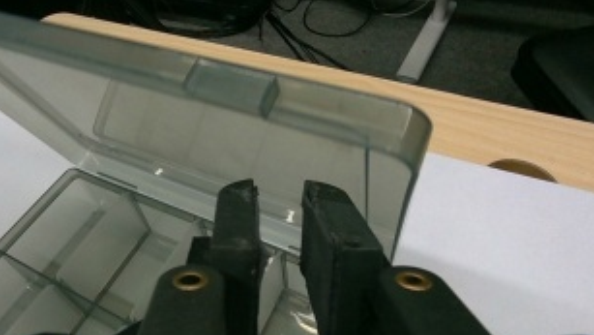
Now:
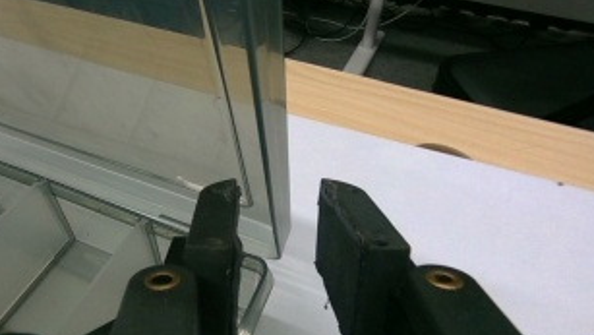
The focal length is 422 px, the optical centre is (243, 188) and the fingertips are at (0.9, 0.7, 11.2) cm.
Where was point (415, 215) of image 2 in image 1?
[491, 234]
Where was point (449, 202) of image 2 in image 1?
[526, 222]
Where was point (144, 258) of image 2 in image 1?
[277, 283]
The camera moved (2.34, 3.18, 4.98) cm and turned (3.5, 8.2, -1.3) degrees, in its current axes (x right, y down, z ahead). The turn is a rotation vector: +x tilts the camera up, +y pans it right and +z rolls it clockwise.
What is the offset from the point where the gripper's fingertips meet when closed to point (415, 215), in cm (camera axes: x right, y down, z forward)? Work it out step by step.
In image 1: (491, 234)
Lens distortion: small
Corrected for the turn = (491, 234) rotated by (-3.5, -8.2, 1.3) degrees = (416, 261)
Shift in y = 261 − 215 = 46 px
Pixels from centre = 261 − 188 = 73 px
Depth = (focal length × move down − pixels from centre × move ahead) ÷ shift = (422 × 3.18 − 73 × 4.98) ÷ 46 = (1341.96 − 363.54) ÷ 46 = 978.42 ÷ 46 = 21.3 cm
Right of the camera = (x − centre x) × depth ÷ focal length = (415 − 243) × 21.3 ÷ 422 = 8.7 cm
Down from the camera = (y − centre y) × depth ÷ focal length = (215 − 188) × 21.3 ÷ 422 = 1.4 cm
Offset = (right, down, depth) − fingertips = (8.7, 1.4, 21.3) − (0.9, 0.7, 11.2) = (7.8, 0.7, 10.1) cm
Between the fingers? no
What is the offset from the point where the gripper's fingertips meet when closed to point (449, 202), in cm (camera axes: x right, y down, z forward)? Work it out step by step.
In image 1: (526, 222)
Lens distortion: small
Corrected for the turn = (526, 222) rotated by (-3.5, -8.2, 1.3) degrees = (446, 250)
Shift in y = 250 − 202 = 48 px
Pixels from centre = 250 − 188 = 62 px
Depth = (focal length × move down − pixels from centre × move ahead) ÷ shift = (422 × 3.18 − 62 × 4.98) ÷ 48 = (1341.96 − 308.76) ÷ 48 = 1033.2 ÷ 48 = 21.5 cm
Right of the camera = (x − centre x) × depth ÷ focal length = (449 − 243) × 21.5 ÷ 422 = 10.5 cm
Down from the camera = (y − centre y) × depth ÷ focal length = (202 − 188) × 21.5 ÷ 422 = 0.7 cm
Offset = (right, down, depth) − fingertips = (10.5, 0.7, 21.5) − (0.9, 0.7, 11.2) = (9.6, 0.0, 10.3) cm
Between the fingers? no
